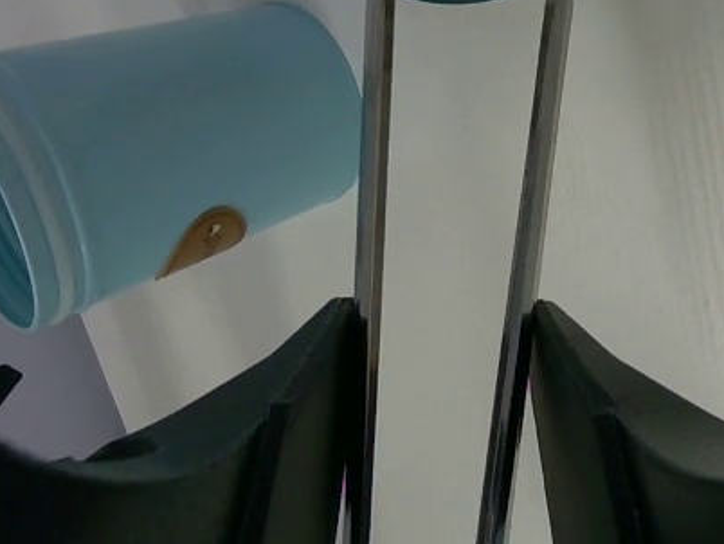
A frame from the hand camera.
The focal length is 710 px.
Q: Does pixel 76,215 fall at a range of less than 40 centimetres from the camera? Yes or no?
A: yes
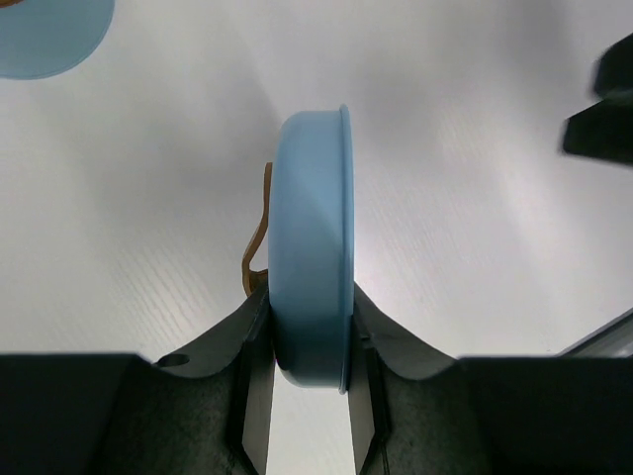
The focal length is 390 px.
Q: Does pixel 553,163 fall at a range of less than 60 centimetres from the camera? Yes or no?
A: yes
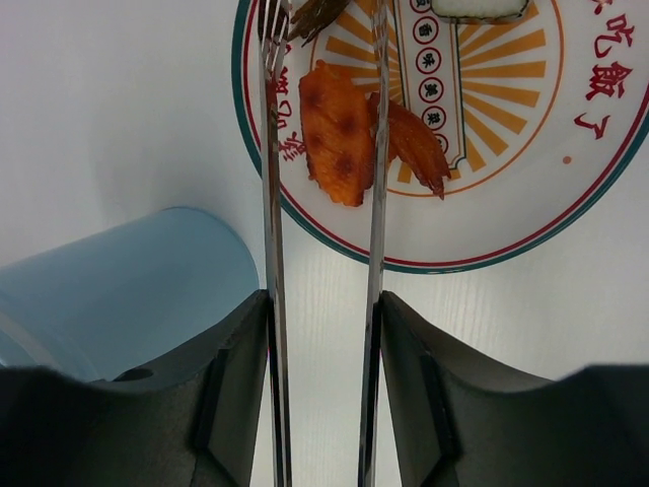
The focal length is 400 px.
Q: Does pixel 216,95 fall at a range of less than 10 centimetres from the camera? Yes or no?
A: no
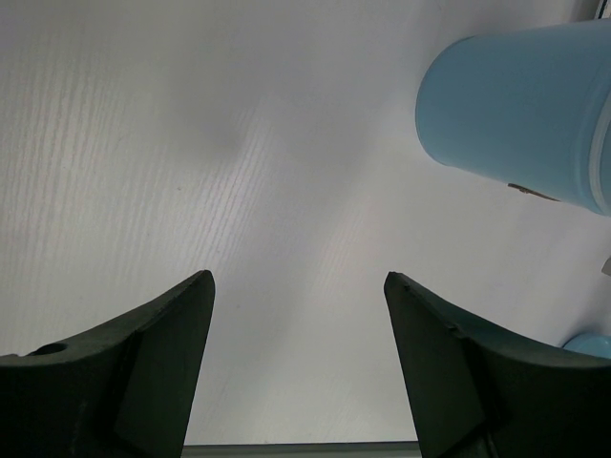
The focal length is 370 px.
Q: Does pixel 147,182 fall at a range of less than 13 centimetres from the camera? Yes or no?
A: no
